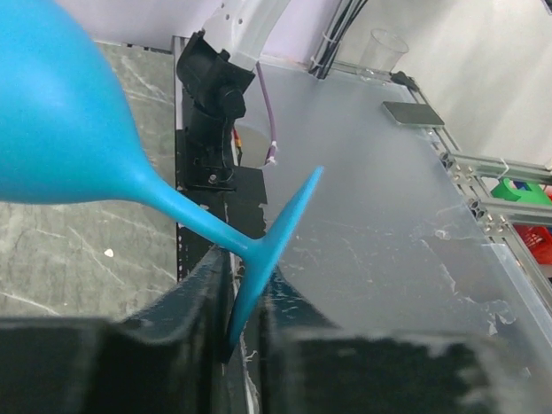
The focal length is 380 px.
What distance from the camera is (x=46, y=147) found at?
113 mm

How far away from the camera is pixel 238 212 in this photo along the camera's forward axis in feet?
1.618

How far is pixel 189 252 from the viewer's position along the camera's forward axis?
1.430 ft

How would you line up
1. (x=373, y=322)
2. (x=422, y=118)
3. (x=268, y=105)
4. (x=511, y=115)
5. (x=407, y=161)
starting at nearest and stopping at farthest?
(x=373, y=322), (x=268, y=105), (x=407, y=161), (x=422, y=118), (x=511, y=115)

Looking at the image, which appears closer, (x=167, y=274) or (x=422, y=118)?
(x=167, y=274)

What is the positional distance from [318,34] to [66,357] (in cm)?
82.3

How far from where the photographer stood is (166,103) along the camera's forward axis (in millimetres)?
592

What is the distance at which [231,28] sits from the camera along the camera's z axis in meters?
0.424

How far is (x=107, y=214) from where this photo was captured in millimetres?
433

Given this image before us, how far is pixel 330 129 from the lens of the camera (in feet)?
2.264

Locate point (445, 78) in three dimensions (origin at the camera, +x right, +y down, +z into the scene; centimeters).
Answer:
(51.6, -39.2, 118.8)

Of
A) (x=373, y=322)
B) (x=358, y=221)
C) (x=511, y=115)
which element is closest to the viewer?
(x=373, y=322)

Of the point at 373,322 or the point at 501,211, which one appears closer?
the point at 373,322

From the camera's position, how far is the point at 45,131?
0.111 meters

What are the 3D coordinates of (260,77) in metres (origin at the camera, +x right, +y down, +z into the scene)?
(-0.030, -0.241, 0.715)

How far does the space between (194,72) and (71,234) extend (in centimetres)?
23.2

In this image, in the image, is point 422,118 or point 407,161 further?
point 422,118

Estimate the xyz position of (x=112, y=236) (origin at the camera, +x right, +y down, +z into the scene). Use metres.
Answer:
(-0.182, 0.033, 0.418)

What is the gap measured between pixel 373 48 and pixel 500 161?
1.145 feet

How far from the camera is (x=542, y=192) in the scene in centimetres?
80.9

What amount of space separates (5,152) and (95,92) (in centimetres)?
3.2

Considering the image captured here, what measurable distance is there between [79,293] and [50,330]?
38.2cm

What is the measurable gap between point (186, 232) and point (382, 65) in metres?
0.646
